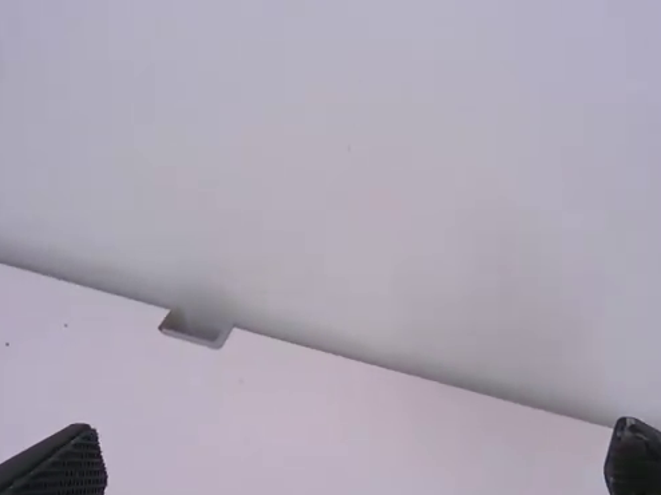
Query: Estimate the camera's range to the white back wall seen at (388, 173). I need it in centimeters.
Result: 41.0
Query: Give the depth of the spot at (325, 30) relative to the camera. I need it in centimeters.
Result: 36.6
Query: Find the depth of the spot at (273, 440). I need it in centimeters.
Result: 42.1
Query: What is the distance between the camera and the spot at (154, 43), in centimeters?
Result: 40.2
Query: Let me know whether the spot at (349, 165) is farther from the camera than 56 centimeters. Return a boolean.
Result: false
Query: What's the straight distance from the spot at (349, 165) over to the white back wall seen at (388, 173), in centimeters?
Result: 3.1
